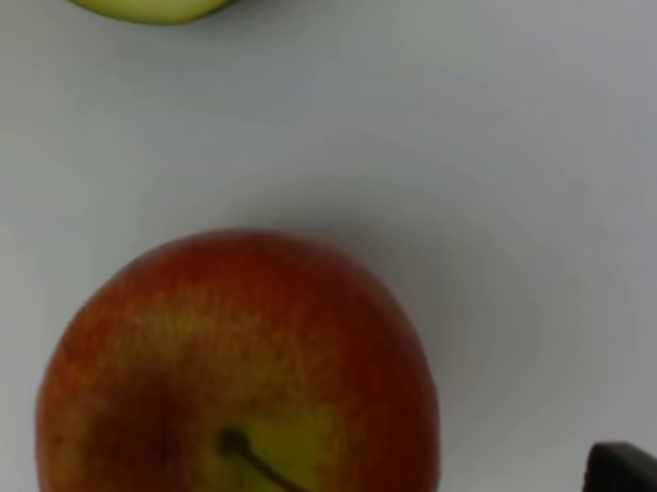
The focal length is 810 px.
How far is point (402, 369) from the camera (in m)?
0.145
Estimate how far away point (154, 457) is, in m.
0.141
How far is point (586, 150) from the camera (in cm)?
19.4
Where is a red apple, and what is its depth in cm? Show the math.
Pixel: (235, 419)
Edge pixels: (37, 416), (437, 416)
Span in pixels = 437 − 37 = 400 px
True span ≈ 7.3 cm
Distance = focal length × true span / span in pixels = 810 × 7.3 / 400 = 14.8 cm
